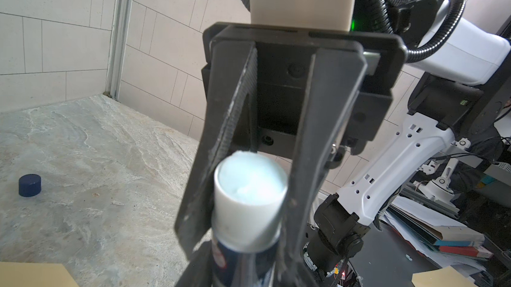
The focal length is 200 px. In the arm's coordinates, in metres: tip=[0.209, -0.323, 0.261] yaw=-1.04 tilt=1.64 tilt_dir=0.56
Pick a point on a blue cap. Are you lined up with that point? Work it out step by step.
Blue cap: at (30, 185)
Going straight down, the gripper lands at: (244, 252)
Offset right in the picture: about -0.287 m
Offset up in the picture: about 0.210 m
Picture right, in the arm's axes = (cos(yaw), sin(yaw)) = (cos(-1.04), sin(-1.04)) = (0.506, -0.862)
Picture up, in the arm's axes = (-sin(yaw), cos(yaw)) = (0.862, 0.506)
Move = offset right * picture right + offset up * picture up = -0.287 * (0.506, -0.862) + 0.210 * (0.862, 0.506) = (0.036, 0.354) m
New position = tip + move = (0.209, -0.323) + (0.036, 0.354) = (0.245, 0.031) m
Length of the move = sqrt(0.036^2 + 0.354^2) = 0.356 m
Lined up (within 0.02 m)? 0.356 >= 0.02, so no
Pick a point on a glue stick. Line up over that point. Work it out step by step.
Glue stick: at (248, 196)
Going straight down, the gripper lands at: (244, 252)
Offset right in the picture: about -0.013 m
Offset up in the picture: about -0.018 m (as if seen from straight overhead; perspective puts the point's pixel above the landing spot)
Picture right, in the arm's axes = (cos(yaw), sin(yaw)) = (cos(-1.04), sin(-1.04)) = (0.506, -0.862)
Picture up, in the arm's axes = (-sin(yaw), cos(yaw)) = (0.862, 0.506)
Move = offset right * picture right + offset up * picture up = -0.013 * (0.506, -0.862) + (-0.018) * (0.862, 0.506) = (-0.022, 0.002) m
New position = tip + move = (0.209, -0.323) + (-0.022, 0.002) = (0.187, -0.321) m
Length of the move = sqrt((-0.022)^2 + 0.002^2) = 0.022 m
Lined up already (within 0.02 m)? 0.022 >= 0.02, so no
